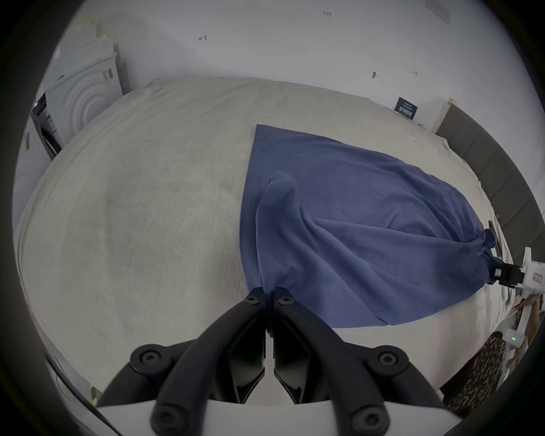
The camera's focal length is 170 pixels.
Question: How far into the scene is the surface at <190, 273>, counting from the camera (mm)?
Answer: 153 mm

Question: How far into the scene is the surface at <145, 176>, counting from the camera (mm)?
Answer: 215 mm

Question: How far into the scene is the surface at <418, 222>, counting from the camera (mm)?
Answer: 212 mm

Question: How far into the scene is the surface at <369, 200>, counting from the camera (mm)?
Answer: 227 mm

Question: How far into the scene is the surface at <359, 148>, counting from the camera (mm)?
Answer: 302 mm

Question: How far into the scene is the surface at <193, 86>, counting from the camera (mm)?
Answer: 525 mm

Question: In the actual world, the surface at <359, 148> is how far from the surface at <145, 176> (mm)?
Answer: 403 mm

